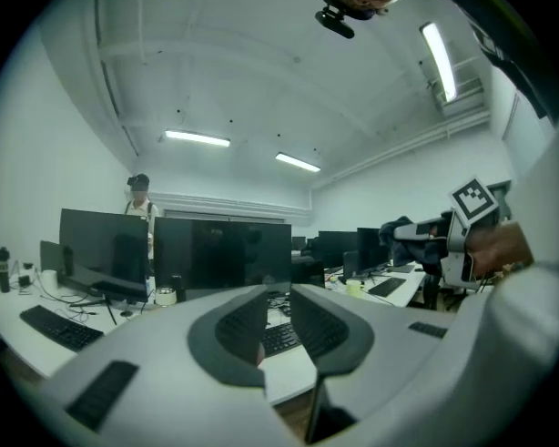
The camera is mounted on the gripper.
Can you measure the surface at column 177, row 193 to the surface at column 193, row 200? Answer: Around 44 centimeters.
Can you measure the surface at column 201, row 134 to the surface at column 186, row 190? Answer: Around 154 centimeters.
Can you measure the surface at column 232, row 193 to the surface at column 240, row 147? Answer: Around 120 centimeters.
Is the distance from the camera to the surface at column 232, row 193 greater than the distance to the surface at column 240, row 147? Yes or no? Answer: Yes.
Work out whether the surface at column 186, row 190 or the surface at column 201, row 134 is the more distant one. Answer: The surface at column 186, row 190.
